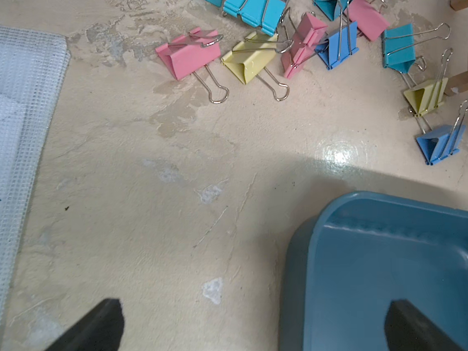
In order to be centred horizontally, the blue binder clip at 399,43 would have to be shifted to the left.
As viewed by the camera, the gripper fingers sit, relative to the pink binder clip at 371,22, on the left.
